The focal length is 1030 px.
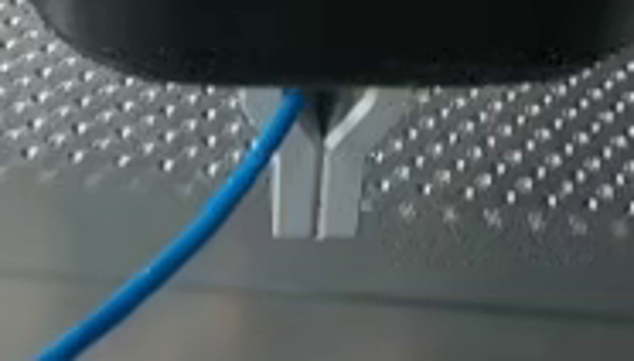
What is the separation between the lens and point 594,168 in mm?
518

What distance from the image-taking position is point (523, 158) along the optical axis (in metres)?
0.51

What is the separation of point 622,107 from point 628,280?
0.14 metres

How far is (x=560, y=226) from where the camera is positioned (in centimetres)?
47.9

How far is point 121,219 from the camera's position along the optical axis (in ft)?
1.39

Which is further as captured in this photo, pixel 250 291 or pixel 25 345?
pixel 250 291

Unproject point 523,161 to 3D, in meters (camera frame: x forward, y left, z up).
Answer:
(0.511, -0.099, 0.009)

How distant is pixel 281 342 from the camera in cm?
39.2

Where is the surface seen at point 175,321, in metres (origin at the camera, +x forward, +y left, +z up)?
(0.389, 0.053, -0.053)

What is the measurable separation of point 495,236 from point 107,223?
0.559 ft

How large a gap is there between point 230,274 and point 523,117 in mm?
201

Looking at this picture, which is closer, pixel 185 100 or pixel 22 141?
pixel 22 141

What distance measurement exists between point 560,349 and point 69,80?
0.25m

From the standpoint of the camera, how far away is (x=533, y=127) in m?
0.53

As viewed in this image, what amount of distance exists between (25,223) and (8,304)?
0.143 feet

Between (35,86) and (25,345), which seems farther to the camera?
(35,86)

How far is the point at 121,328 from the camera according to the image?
15.01 inches

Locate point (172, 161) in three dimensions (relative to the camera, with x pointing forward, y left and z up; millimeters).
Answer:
(458, 65, 8)

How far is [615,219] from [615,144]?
0.199ft

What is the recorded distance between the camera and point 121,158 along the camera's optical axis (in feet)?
1.49

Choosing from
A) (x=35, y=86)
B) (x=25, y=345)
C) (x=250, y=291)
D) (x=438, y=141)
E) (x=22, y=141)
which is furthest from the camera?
(x=438, y=141)

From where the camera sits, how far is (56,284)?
1.282ft

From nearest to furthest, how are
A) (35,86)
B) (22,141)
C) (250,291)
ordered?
1. (250,291)
2. (22,141)
3. (35,86)
